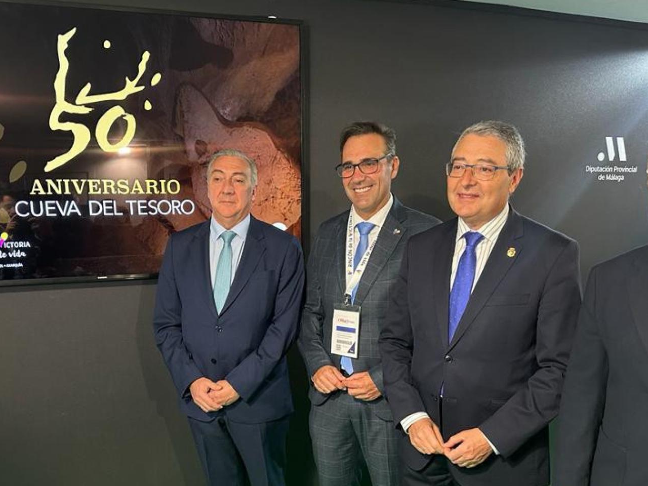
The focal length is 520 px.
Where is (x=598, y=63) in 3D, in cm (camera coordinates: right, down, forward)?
(172, -113, 330)

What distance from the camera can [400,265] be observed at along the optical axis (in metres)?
1.95

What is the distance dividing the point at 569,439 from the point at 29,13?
2732mm

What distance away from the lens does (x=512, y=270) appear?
1666mm

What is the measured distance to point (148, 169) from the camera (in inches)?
99.5

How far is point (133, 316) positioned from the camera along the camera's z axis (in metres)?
2.61

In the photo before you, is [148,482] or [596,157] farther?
[596,157]

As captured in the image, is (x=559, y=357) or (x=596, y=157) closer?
(x=559, y=357)

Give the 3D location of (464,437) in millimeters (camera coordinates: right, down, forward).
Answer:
(441, 611, 1632)

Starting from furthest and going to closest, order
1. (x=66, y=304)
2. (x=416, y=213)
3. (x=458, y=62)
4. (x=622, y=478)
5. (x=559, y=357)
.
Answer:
1. (x=458, y=62)
2. (x=66, y=304)
3. (x=416, y=213)
4. (x=559, y=357)
5. (x=622, y=478)

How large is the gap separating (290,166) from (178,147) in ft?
1.90

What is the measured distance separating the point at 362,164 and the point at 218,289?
77cm

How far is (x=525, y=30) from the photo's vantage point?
3127 millimetres

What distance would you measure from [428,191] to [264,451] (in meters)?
1.70

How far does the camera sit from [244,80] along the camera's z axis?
262cm

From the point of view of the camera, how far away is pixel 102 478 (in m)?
2.62

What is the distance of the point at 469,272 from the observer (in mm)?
1728

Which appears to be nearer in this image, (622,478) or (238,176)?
(622,478)

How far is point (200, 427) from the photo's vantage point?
2.09m

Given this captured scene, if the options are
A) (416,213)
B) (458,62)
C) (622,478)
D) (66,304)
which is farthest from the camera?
(458,62)

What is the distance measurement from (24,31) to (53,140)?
0.50 metres

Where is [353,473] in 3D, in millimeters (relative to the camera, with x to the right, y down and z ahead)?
(117, 921, 2069)

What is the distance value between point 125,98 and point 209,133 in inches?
16.8
